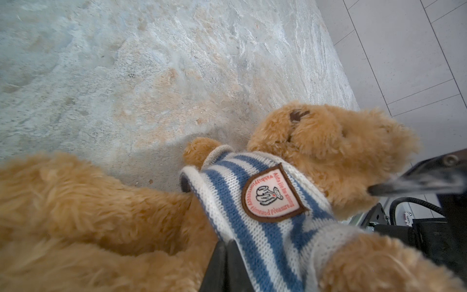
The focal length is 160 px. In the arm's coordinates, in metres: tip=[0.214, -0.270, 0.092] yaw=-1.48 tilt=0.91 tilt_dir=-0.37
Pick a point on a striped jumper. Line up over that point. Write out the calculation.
Striped jumper: at (265, 227)
Going straight down, the gripper lands at: (181, 234)
Error right in the image: about 0.020 m
Error up in the image: about 0.011 m
Image right, in the arm's axes = (cos(yaw), sin(yaw)) = (cos(-1.48), sin(-1.48)) = (0.091, -0.996)
Image up, in the arm's axes = (-sin(yaw), cos(yaw)) = (0.996, 0.091)
Move = error right * image right + error up * image up = 0.020 * (0.091, -0.996) + 0.011 * (0.996, 0.091) = (0.013, -0.019) m
New position = tip + move = (0.214, -0.270) + (0.013, -0.019) = (0.227, -0.289) m
Length of the move = sqrt(0.013^2 + (-0.019)^2) = 0.023 m
Lined up to begin with (within 0.02 m)? 0.023 >= 0.02, so no
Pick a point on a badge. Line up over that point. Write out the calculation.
Badge: at (272, 194)
Going straight down, the gripper lands at: (181, 234)
Error right in the image: about 0.028 m
Error up in the image: about 0.030 m
Image right, in the arm's axes = (cos(yaw), sin(yaw)) = (cos(-1.48), sin(-1.48)) = (0.091, -0.996)
Image up, in the arm's axes = (-sin(yaw), cos(yaw)) = (0.996, 0.091)
Move = error right * image right + error up * image up = 0.028 * (0.091, -0.996) + 0.030 * (0.996, 0.091) = (0.032, -0.025) m
New position = tip + move = (0.214, -0.270) + (0.032, -0.025) = (0.246, -0.295) m
Length of the move = sqrt(0.032^2 + (-0.025)^2) = 0.041 m
Lined up to begin with (within 0.02 m)? 0.041 >= 0.02, so no
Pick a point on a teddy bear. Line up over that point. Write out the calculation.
Teddy bear: at (328, 141)
Going straight down, the gripper lands at: (181, 234)
Error right in the image: about 0.060 m
Error up in the image: about 0.062 m
Image right, in the arm's axes = (cos(yaw), sin(yaw)) = (cos(-1.48), sin(-1.48)) = (0.091, -0.996)
Image up, in the arm's axes = (-sin(yaw), cos(yaw)) = (0.996, 0.091)
Move = error right * image right + error up * image up = 0.060 * (0.091, -0.996) + 0.062 * (0.996, 0.091) = (0.067, -0.054) m
New position = tip + move = (0.214, -0.270) + (0.067, -0.054) = (0.281, -0.324) m
Length of the move = sqrt(0.067^2 + (-0.054)^2) = 0.086 m
Lined up to begin with (within 0.02 m)? 0.086 >= 0.02, so no
